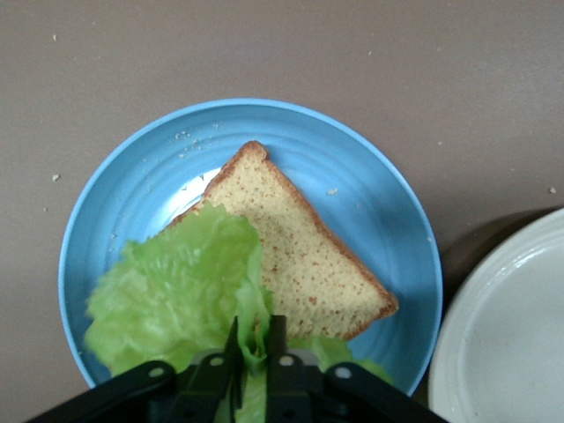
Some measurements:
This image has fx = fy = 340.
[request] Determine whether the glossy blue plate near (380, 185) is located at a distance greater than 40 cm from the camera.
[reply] No.
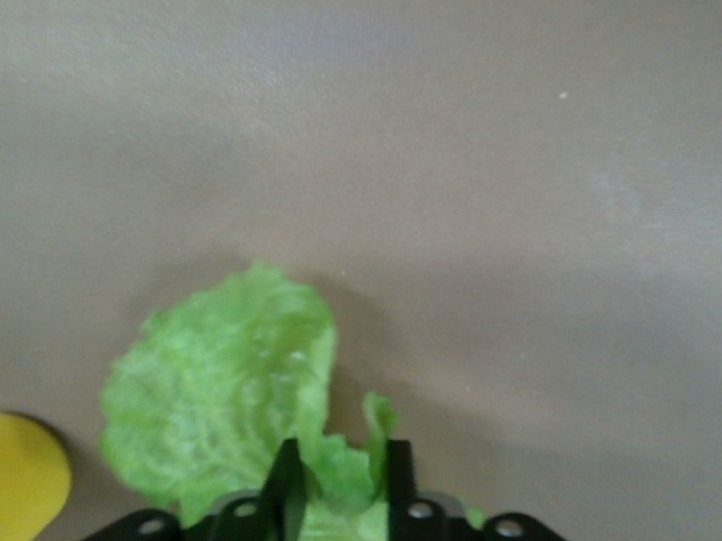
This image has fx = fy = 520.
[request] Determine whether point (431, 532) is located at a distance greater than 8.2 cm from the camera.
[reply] Yes.
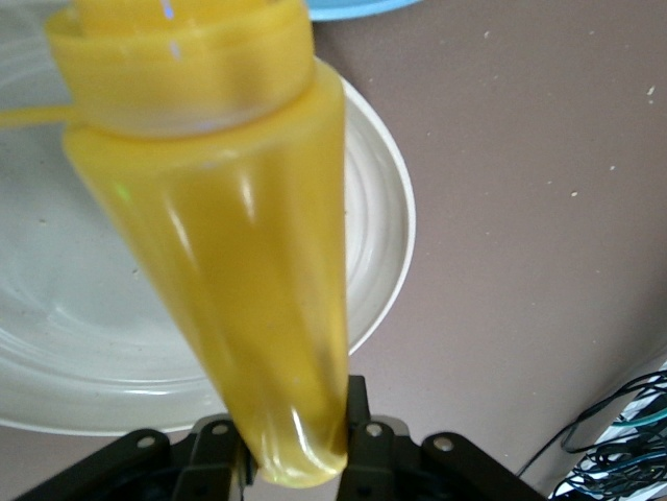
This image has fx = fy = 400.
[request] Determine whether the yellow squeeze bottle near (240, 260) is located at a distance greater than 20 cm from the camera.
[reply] No.
